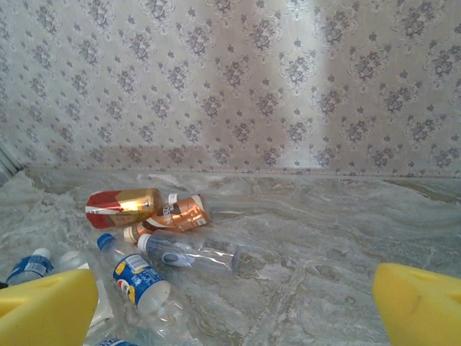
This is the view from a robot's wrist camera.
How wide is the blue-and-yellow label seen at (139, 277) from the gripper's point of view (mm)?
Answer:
Roughly 51 mm
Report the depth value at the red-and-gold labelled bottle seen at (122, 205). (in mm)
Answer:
Roughly 546 mm
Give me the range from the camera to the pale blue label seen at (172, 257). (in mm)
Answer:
Roughly 479 mm
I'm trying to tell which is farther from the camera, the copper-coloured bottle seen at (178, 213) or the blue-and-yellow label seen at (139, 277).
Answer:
The copper-coloured bottle
